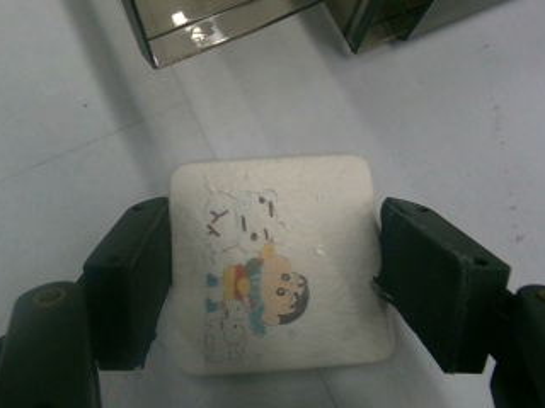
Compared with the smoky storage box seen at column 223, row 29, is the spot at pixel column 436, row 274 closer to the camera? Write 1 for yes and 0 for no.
1
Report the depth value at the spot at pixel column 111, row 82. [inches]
4.5 inches
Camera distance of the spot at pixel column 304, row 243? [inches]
3.5 inches
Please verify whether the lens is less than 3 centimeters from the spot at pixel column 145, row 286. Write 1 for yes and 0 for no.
0
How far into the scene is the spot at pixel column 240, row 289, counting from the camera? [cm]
8.6 centimeters
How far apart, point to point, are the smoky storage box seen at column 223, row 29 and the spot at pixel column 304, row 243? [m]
0.079 meters
